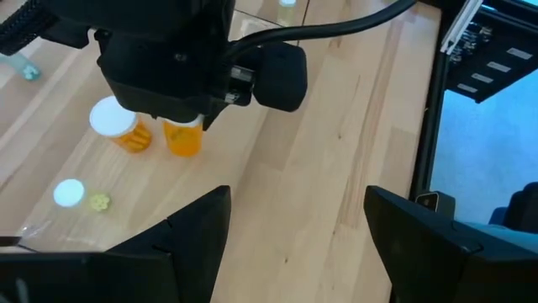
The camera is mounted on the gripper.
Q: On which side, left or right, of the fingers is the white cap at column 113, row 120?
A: left
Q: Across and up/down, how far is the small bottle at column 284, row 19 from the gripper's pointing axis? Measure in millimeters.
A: 10mm right and 111mm up
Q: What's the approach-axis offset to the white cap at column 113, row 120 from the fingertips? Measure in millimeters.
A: around 177mm
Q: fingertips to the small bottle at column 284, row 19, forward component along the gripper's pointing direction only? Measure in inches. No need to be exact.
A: around 16in
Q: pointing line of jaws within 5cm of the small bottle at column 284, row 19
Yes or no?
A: no
